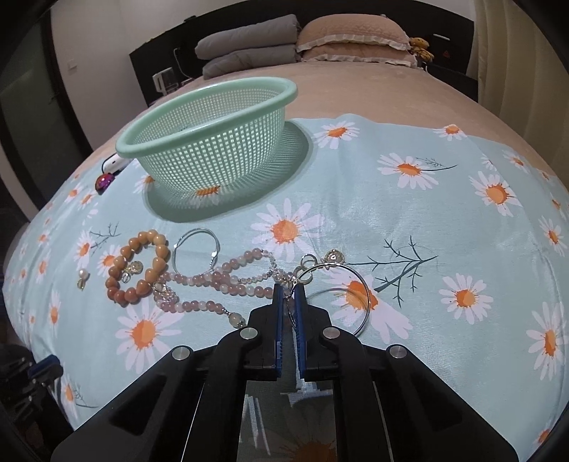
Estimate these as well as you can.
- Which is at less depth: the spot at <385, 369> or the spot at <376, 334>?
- The spot at <385, 369>
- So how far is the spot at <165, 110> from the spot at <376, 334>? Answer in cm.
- Approx. 34.8 centimeters
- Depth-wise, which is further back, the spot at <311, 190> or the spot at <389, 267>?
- The spot at <311, 190>
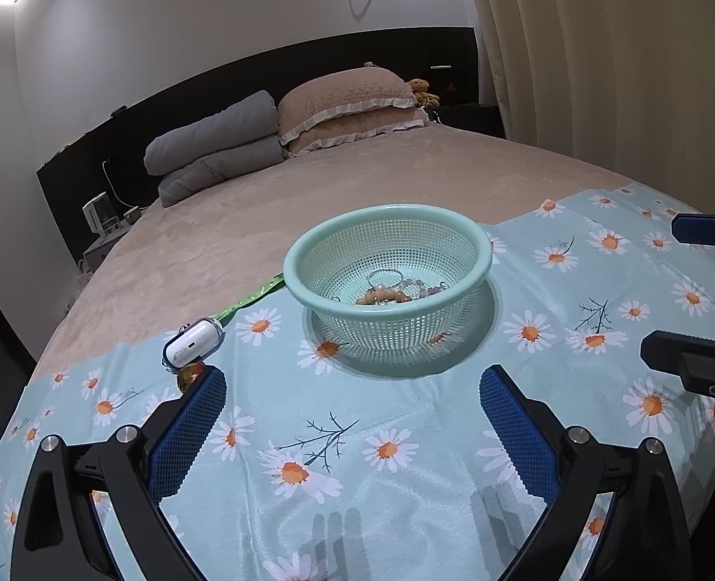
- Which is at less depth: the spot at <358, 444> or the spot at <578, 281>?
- The spot at <358, 444>
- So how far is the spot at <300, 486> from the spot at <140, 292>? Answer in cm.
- Approx. 54.2 centimeters
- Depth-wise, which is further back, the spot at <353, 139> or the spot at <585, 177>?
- The spot at <353, 139>
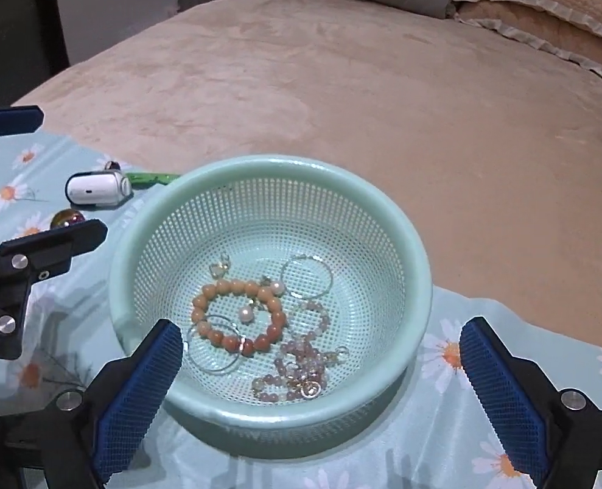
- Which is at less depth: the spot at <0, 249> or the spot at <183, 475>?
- The spot at <0, 249>
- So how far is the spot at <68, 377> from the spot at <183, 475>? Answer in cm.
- Approx. 12.3 centimeters
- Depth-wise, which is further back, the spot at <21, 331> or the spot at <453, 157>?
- The spot at <453, 157>
